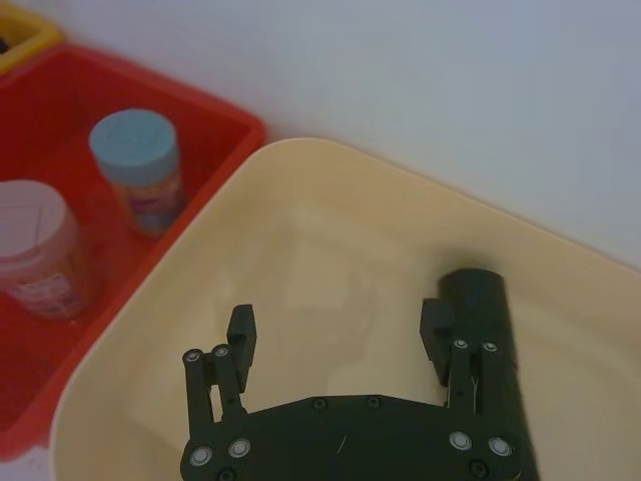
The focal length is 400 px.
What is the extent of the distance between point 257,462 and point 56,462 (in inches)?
4.13

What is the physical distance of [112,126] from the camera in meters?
0.240

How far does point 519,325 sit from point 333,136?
0.203 m

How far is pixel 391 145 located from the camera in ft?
0.905

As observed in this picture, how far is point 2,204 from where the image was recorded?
19.9cm

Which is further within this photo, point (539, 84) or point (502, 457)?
point (539, 84)

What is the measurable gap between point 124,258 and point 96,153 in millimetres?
84

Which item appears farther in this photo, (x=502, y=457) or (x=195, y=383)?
(x=195, y=383)

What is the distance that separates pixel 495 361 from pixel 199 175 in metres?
0.262

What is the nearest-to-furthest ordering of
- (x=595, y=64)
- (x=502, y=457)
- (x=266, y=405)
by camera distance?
1. (x=502, y=457)
2. (x=595, y=64)
3. (x=266, y=405)

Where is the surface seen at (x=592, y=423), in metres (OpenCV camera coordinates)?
(0.191, 0.130, 0.276)

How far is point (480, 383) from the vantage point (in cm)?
13.6

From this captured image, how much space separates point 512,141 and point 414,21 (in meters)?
0.093

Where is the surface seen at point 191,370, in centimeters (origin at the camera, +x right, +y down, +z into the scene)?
(-4.8, 4.8, 14.3)

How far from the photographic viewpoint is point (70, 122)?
324 millimetres

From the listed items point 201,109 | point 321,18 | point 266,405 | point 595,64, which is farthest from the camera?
point 201,109

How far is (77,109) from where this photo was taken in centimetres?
32.6

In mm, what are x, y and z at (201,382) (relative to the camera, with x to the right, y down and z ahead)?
(-43, 50, 139)

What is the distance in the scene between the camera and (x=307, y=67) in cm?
26.0

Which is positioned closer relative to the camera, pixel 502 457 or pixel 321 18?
pixel 502 457

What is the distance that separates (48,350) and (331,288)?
0.189 m

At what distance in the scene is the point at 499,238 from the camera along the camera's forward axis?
281 millimetres

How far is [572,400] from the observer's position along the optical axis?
28.2 centimetres
